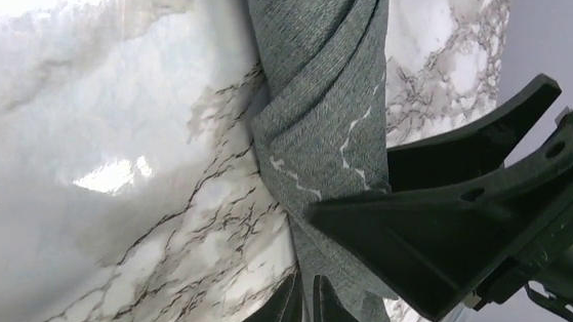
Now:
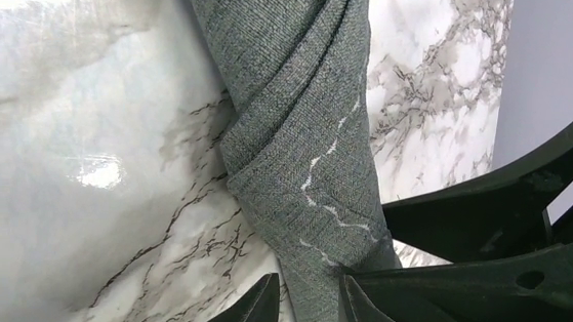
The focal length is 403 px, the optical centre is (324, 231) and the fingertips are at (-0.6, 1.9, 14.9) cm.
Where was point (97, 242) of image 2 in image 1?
[129, 203]
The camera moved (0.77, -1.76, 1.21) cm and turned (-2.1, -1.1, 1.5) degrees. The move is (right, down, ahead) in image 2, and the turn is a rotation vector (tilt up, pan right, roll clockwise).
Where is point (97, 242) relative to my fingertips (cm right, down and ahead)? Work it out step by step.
Same point in image 1: (129, 203)
Lens distortion: small
With the camera's turn undone = (129, 203) rotated by (2.1, 1.1, -1.5) degrees = (137, 193)
Disparity in y = 193 - 242 = -49 px
Pixels from centre = 193 - 231 = -38 px
Depth = (focal length * move down - pixels from centre * move ahead) / disparity = (403 * (-1.76) - (-38) * 1.21) / (-49) = (-709.28 - (-45.98)) / (-49) = -663.3 / (-49) = 13.5 cm
Right of the camera = (x - centre x) * depth / focal length = (97 - 324) * 13.5 / 403 = -7.6 cm
Down from the camera = (y - centre y) * depth / focal length = (242 - 231) * 13.5 / 403 = 0.4 cm
From the fingertips = (right, down, depth) - fingertips = (-7.6, 0.4, 13.5) - (-0.6, 1.9, 14.9) = (-7.0, -1.5, -1.4) cm
Is that point where the fingertips would close? no
